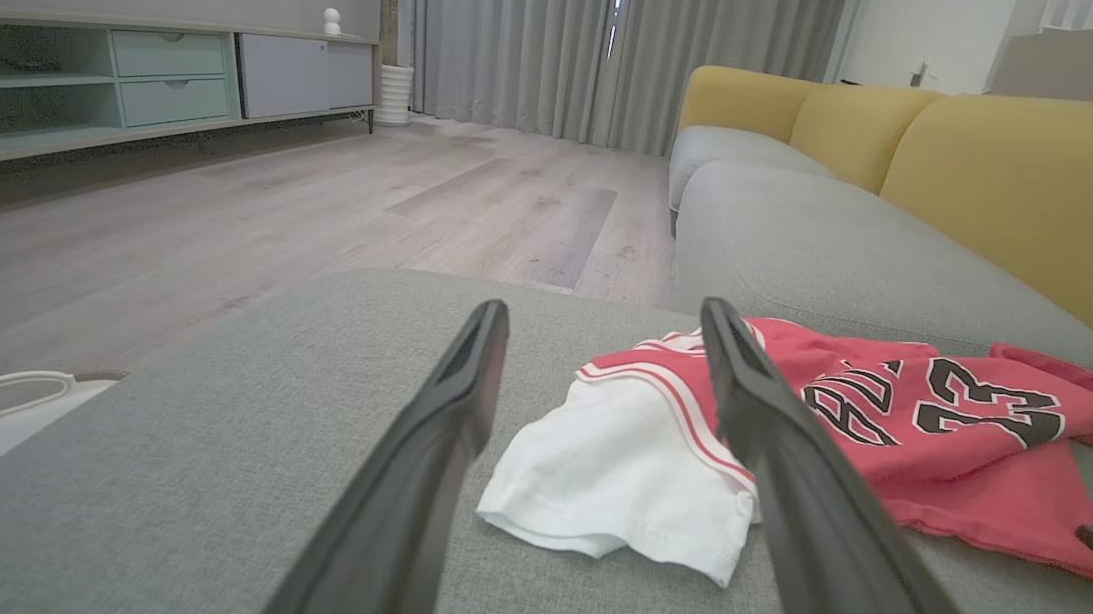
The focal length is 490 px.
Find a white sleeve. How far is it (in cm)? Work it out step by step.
Position in the image: (603, 485)
Edge pixels: (606, 553), (643, 382)
Apparent span = √((643 − 606)² + (553 − 382)²) = 175 px
Physical span ≈ 9.2 cm
Distance from the camera = focal length × physical span / apparent span = 490 × 9.2 / 175 = 25.8 cm
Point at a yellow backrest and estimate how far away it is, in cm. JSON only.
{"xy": [1083, 190], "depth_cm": 80.8}
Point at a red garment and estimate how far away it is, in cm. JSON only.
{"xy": [927, 415], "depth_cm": 31.1}
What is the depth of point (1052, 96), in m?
1.327
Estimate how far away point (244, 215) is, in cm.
143.1
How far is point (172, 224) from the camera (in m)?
1.299
